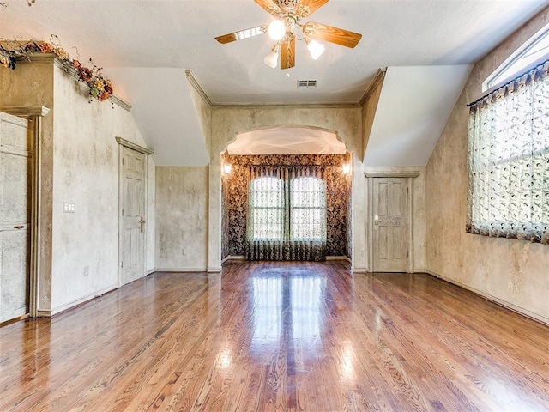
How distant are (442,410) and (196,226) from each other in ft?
16.8

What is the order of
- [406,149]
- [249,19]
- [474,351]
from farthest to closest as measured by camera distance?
[406,149]
[249,19]
[474,351]

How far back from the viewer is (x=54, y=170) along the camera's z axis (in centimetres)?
362

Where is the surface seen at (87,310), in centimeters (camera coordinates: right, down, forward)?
(-226, 126, 376)

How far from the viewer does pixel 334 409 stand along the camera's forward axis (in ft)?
5.98

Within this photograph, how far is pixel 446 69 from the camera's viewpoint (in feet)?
15.3

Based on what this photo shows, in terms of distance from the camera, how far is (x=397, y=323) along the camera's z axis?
3281 millimetres

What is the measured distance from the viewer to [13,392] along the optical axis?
2006 millimetres

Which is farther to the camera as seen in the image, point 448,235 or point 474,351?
point 448,235

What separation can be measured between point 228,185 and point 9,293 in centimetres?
542

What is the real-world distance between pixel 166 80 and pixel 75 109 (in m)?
1.42

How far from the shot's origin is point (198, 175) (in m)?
6.25

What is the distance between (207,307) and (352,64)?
3903mm

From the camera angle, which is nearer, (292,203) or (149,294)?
(149,294)

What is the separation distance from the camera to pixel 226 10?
3260 millimetres

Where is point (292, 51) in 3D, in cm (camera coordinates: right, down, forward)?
(17, -148, 299)

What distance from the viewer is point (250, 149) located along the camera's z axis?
8.02 metres

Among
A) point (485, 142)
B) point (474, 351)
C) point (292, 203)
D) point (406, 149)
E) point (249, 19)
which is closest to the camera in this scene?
point (474, 351)

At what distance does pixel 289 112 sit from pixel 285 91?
26.0 inches

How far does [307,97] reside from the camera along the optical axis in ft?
18.9

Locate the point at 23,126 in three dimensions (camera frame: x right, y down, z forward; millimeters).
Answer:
(-2833, -896, 3520)

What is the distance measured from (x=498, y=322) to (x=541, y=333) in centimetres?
37

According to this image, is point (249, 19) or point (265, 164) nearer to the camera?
point (249, 19)
